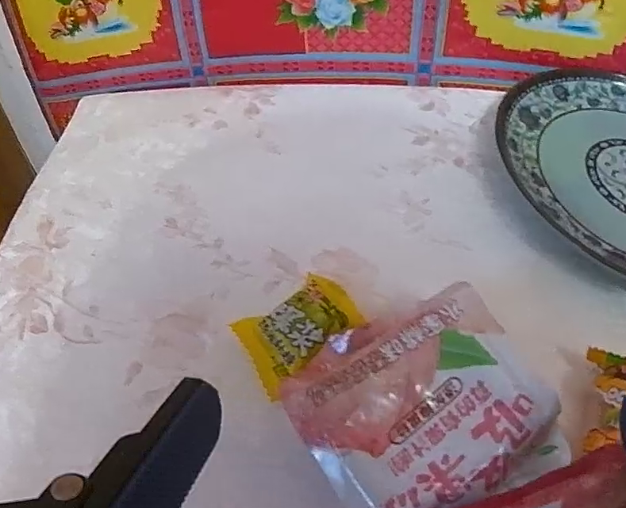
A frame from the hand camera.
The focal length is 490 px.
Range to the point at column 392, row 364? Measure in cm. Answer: 13.7 centimeters.
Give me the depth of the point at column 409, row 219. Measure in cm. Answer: 21.6 centimeters.
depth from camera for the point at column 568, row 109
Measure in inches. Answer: 9.9 inches.
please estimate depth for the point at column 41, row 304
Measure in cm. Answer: 20.5 centimeters.
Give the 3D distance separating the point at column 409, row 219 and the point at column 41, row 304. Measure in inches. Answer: 7.1 inches.
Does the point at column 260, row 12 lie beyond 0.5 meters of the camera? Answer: Nope.
